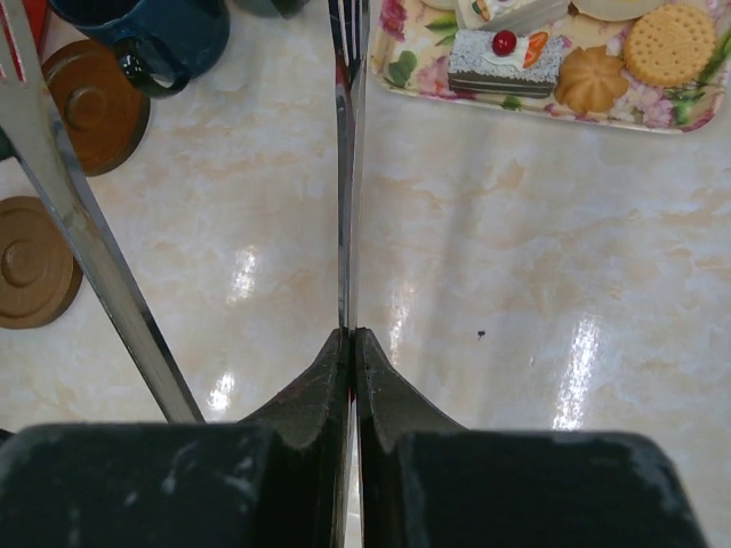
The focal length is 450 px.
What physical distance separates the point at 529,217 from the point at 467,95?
0.302ft

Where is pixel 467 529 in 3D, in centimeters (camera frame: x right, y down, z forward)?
(0.7, 1.7, 3.0)

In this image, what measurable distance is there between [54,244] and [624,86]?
0.429 m

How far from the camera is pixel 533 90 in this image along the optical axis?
10.89 inches

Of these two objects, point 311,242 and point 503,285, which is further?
point 311,242

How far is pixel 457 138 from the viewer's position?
303 millimetres

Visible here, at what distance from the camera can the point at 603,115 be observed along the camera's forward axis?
0.919 feet

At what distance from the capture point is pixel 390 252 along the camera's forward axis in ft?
1.013

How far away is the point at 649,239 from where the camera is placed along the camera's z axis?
275mm

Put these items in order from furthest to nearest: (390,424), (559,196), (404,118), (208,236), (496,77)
(208,236) > (404,118) > (559,196) > (496,77) > (390,424)

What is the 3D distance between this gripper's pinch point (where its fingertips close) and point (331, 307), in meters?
0.168

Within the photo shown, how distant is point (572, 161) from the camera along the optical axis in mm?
286

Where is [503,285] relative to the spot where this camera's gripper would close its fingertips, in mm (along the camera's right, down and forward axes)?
(94, -15, 143)

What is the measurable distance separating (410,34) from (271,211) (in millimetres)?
158

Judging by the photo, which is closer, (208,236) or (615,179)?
(615,179)

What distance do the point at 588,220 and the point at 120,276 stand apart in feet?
0.882

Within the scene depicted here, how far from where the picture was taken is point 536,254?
0.289m

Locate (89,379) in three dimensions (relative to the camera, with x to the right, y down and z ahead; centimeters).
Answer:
(-22.1, 8.2, 35.5)

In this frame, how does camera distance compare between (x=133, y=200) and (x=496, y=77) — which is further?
(x=133, y=200)

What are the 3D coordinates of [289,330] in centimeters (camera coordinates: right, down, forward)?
(-5.4, 3.8, 32.1)

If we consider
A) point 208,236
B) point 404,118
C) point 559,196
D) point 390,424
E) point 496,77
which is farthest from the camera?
point 208,236

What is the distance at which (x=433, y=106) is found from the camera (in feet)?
1.008

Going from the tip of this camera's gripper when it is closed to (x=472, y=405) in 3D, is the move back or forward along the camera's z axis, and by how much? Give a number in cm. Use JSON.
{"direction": "forward", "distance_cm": 14.3}

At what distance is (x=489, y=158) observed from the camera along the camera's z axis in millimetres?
298

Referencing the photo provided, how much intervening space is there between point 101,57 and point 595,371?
43.2 centimetres

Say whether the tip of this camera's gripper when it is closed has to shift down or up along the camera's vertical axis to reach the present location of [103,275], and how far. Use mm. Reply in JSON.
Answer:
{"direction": "up", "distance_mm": 21}

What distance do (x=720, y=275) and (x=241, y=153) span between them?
1.075 ft
